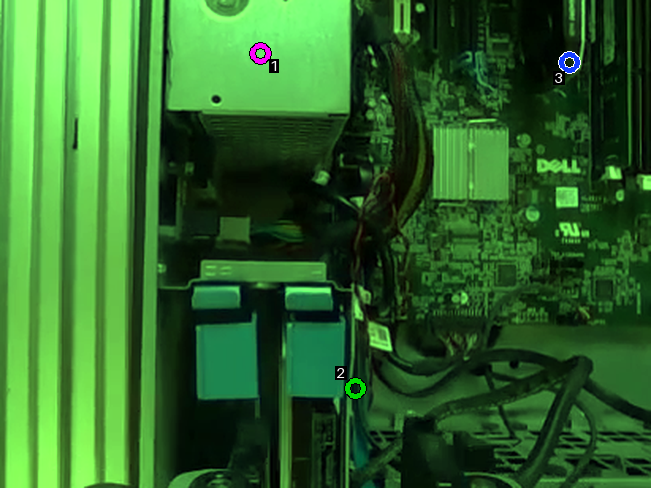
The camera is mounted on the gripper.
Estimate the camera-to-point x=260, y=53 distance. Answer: approx. 21.2 centimetres
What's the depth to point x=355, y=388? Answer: approx. 28.1 centimetres
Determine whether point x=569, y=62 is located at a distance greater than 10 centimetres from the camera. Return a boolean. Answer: true
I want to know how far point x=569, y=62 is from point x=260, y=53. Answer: approx. 17.2 centimetres
